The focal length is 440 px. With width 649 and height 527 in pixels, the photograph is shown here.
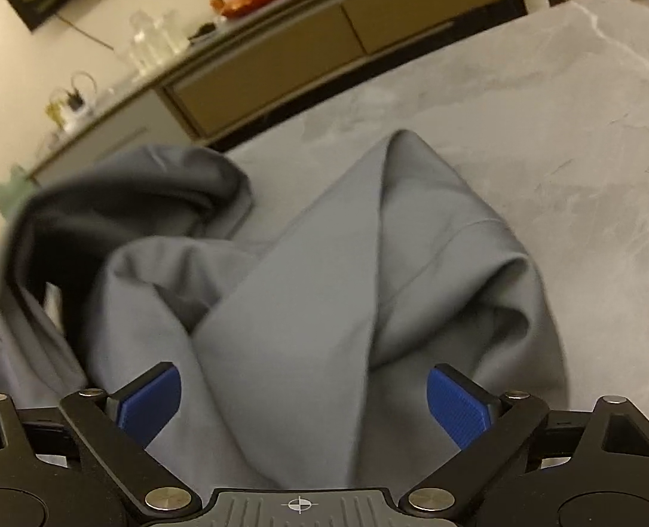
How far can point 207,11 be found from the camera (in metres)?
1.380

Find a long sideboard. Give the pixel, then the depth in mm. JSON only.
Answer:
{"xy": [343, 30], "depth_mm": 1184}

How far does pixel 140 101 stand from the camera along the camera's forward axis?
125.7cm

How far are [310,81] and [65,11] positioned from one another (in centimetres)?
99.2

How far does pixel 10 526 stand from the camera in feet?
0.138

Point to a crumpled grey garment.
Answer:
(325, 281)

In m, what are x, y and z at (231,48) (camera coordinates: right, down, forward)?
(-0.272, -0.650, 1.205)

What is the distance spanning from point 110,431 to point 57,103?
184.6 centimetres

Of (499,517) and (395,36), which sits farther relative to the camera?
(395,36)

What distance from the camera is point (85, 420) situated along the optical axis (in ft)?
0.239

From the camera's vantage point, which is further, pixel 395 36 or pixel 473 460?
pixel 395 36

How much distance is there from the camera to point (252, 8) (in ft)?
3.968

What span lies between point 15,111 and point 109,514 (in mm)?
2011

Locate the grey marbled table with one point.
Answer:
(623, 161)

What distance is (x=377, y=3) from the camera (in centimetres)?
113.7

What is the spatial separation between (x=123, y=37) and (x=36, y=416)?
171.4 cm

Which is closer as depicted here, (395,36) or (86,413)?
(86,413)

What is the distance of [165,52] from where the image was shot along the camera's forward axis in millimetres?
1259

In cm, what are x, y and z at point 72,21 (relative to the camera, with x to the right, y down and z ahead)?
(-92.7, -92.2, 128.4)

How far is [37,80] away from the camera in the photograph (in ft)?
4.592
